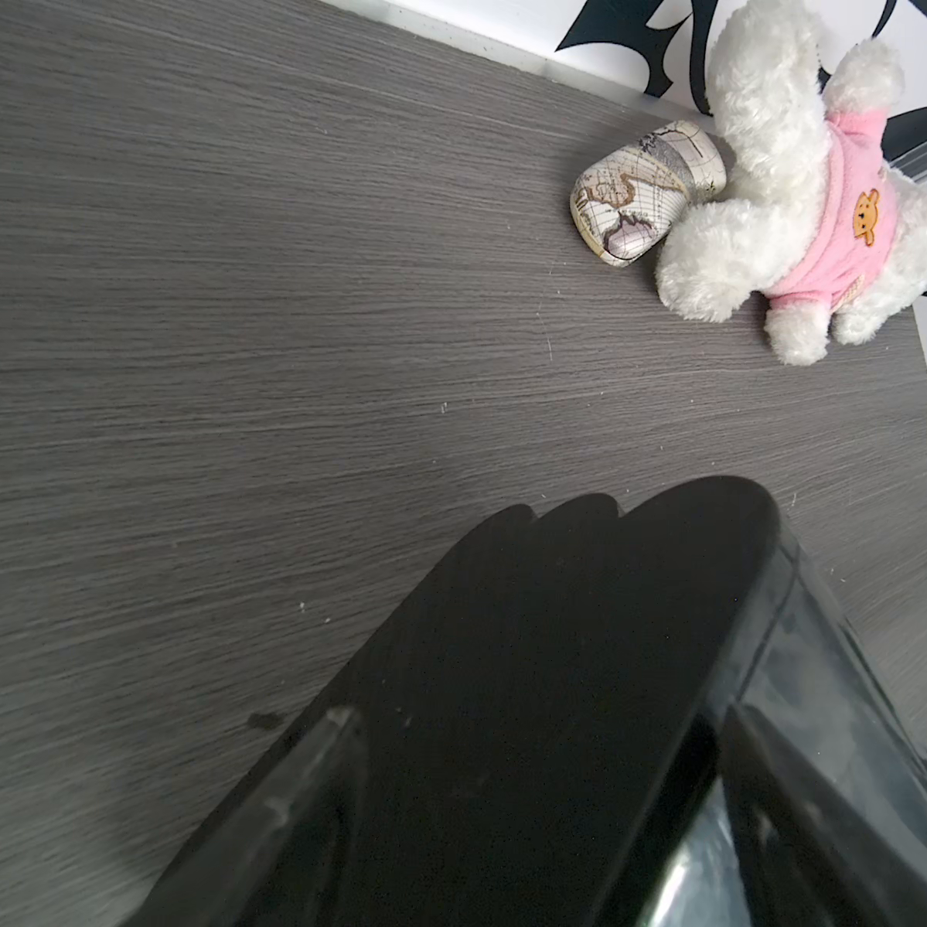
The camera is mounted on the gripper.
Which would be the incorrect pick if the instruction was 'take the one on the right in this view', the white plush toy or the patterned roll?
The patterned roll.

After turning this image 90 degrees to the right, is the white plush toy in the bottom or top half?
Bottom.

Would the patterned roll be in the half of this photo touching the neighbouring image if the neighbour went on the right?
Yes.

